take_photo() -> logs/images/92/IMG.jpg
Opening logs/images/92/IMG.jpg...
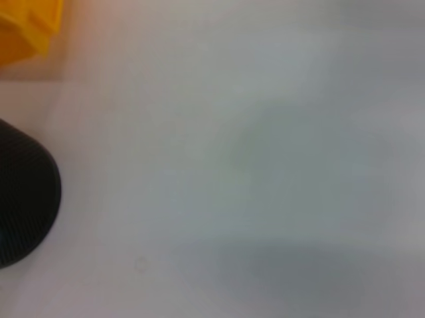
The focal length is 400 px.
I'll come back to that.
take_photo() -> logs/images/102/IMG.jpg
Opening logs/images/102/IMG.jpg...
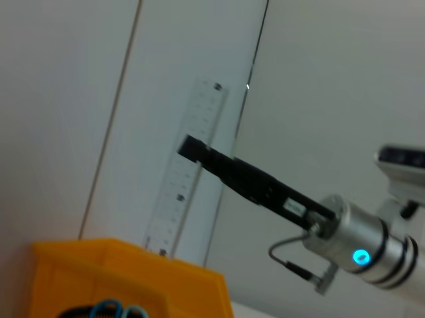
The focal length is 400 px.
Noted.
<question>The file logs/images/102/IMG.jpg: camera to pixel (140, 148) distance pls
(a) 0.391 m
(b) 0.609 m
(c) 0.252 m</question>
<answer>(b)</answer>
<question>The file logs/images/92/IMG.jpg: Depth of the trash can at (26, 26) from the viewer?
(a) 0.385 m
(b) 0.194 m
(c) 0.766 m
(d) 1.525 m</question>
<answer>(b)</answer>
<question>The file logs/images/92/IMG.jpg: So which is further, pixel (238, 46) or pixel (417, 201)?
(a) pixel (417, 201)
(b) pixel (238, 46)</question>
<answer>(b)</answer>
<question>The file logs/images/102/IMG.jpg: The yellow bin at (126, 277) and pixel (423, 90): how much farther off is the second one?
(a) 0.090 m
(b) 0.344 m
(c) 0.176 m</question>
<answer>(b)</answer>
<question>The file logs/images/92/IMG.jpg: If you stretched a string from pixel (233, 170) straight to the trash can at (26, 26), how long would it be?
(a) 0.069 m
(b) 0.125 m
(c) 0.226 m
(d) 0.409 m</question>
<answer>(b)</answer>
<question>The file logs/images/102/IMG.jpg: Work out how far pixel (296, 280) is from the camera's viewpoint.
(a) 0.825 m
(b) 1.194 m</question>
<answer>(a)</answer>
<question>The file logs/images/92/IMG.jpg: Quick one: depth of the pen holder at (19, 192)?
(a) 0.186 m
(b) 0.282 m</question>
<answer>(a)</answer>
